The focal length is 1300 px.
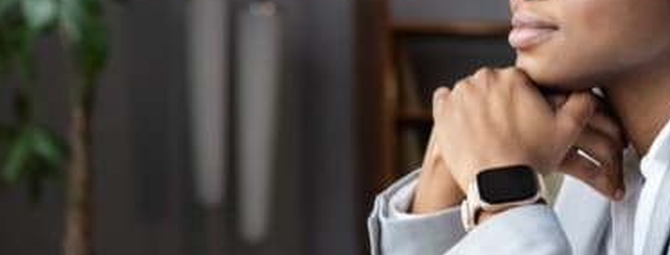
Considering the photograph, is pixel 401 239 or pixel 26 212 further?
pixel 26 212

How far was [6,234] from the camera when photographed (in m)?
4.22

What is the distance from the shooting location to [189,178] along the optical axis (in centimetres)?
442

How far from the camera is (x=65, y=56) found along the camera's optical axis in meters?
4.29

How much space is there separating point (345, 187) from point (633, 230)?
11.0 ft

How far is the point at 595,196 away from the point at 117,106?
322 centimetres

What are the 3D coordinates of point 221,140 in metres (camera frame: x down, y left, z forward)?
(0.04, 0.35, 4.02)

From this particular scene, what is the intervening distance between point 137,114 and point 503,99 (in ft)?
11.1

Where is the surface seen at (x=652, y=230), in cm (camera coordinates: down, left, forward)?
(8, -25, 104)

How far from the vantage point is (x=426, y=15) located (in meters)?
4.67

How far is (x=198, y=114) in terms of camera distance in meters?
3.99

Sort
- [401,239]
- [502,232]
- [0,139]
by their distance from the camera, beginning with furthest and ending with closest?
[0,139] > [401,239] > [502,232]

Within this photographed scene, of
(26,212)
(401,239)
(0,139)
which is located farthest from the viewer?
(26,212)

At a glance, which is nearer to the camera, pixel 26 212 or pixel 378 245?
pixel 378 245

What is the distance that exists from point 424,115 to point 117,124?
1.04 meters

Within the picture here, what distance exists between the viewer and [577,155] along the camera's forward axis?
46.6 inches

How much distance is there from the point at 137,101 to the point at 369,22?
2.70 feet

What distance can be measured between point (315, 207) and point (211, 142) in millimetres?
672

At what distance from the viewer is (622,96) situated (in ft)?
3.78

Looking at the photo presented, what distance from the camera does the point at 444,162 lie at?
1144mm

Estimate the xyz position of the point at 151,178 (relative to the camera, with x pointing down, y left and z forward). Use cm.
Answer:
(17, 62, 439)

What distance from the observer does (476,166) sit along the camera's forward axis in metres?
1.04

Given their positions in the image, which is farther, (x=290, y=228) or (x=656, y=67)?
(x=290, y=228)
